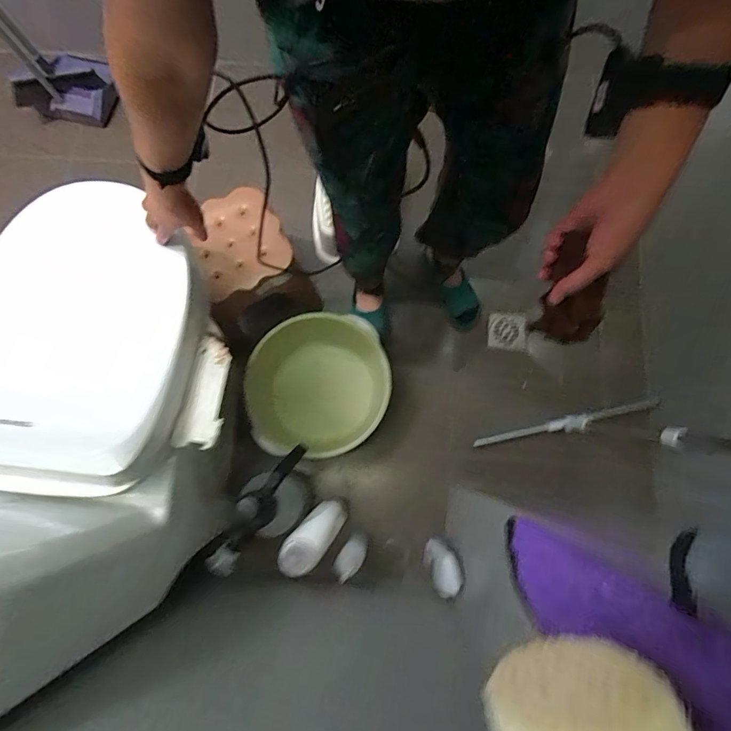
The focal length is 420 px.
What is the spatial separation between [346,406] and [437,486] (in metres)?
0.317

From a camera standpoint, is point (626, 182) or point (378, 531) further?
point (378, 531)

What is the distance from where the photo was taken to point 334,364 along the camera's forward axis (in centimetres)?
113.3

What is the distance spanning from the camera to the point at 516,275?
115.5 centimetres

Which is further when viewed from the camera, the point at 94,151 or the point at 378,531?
the point at 94,151

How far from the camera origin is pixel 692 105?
0.348m

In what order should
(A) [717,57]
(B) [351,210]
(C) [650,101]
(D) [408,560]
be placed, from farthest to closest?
(D) [408,560], (B) [351,210], (C) [650,101], (A) [717,57]

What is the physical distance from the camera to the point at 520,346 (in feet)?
3.784

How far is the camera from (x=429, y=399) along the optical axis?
1153 mm

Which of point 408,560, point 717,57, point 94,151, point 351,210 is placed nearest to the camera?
point 717,57

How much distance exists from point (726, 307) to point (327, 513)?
37.78 inches

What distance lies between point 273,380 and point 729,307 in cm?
104.6

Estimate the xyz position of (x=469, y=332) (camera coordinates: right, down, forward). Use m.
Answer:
(0.292, -0.092, 1.177)

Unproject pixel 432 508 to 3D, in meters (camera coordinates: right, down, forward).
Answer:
(0.172, 0.363, 1.064)

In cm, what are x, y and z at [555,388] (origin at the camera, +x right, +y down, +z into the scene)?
(49.8, 6.1, 109.5)

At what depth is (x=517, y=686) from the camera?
173 mm

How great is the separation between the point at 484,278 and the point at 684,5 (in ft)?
2.775

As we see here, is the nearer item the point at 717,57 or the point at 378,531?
the point at 717,57

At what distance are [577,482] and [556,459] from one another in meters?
0.070

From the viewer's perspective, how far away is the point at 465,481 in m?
1.086

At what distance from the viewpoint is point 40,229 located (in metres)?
0.745

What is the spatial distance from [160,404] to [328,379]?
0.536m

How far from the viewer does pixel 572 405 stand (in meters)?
1.059
